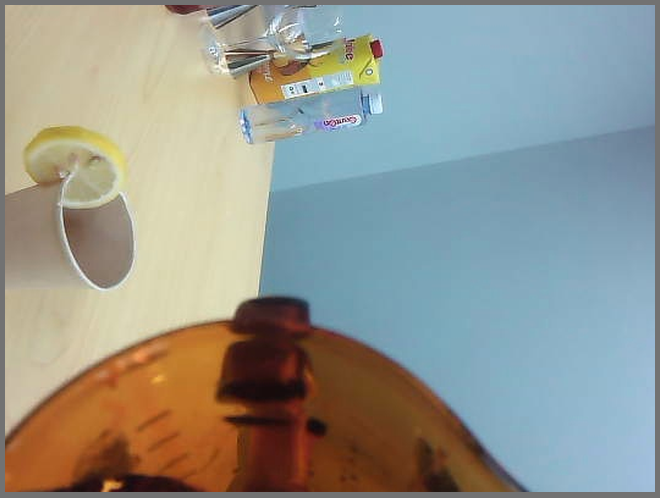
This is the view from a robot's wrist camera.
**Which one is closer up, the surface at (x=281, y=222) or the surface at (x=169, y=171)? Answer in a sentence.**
Of the surface at (x=281, y=222) and the surface at (x=169, y=171), the shallower in depth is the surface at (x=169, y=171).

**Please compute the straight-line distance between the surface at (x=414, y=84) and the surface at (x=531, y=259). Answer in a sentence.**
The distance of the surface at (x=414, y=84) from the surface at (x=531, y=259) is about 0.87 m.

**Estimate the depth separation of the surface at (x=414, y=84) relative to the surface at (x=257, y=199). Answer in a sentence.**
From the viewpoint, the surface at (x=414, y=84) is farther than the surface at (x=257, y=199) by approximately 1.38 m.

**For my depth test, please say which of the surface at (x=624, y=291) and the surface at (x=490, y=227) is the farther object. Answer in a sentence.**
Of the surface at (x=624, y=291) and the surface at (x=490, y=227), the camera is farther from the surface at (x=490, y=227).

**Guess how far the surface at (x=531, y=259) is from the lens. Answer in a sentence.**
The distance between the lens and the surface at (x=531, y=259) is 2.23 m.

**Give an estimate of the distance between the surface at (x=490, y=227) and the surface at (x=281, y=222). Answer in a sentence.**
The surface at (x=281, y=222) lies at a distance from the surface at (x=490, y=227) of about 0.96 m.

